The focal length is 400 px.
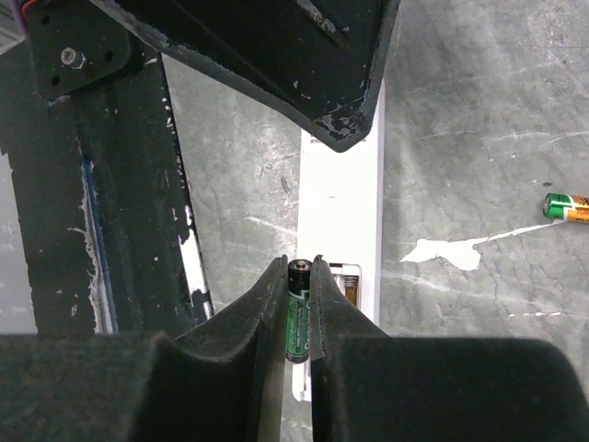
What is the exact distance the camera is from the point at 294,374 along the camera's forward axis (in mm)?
179

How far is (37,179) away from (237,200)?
136 millimetres

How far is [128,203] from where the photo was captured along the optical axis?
0.769 feet

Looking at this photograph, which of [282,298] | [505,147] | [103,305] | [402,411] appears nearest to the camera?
[402,411]

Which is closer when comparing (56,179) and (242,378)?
(242,378)

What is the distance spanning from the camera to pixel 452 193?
0.176 m

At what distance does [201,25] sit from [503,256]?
0.490ft

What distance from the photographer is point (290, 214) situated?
0.663ft

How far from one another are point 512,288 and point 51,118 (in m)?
0.275

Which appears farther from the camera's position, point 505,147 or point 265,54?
point 505,147

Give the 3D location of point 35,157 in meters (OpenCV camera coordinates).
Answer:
(-0.161, -0.039, 0.255)

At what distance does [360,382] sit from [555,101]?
0.595 ft

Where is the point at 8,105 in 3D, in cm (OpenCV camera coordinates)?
(-18.5, -7.5, 26.5)

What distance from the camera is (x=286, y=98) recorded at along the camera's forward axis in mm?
102

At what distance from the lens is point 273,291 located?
11.0 cm

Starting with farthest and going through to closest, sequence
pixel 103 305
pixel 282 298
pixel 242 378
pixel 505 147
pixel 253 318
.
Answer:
pixel 103 305, pixel 505 147, pixel 282 298, pixel 253 318, pixel 242 378

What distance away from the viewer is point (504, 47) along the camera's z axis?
0.563ft

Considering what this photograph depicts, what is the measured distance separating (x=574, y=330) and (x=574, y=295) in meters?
0.014

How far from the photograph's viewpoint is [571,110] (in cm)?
16.2

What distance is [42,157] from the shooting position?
253 mm

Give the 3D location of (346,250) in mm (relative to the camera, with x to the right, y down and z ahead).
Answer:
(22, 12, 170)

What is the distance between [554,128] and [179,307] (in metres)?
0.201

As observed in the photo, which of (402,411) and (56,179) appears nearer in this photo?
(402,411)
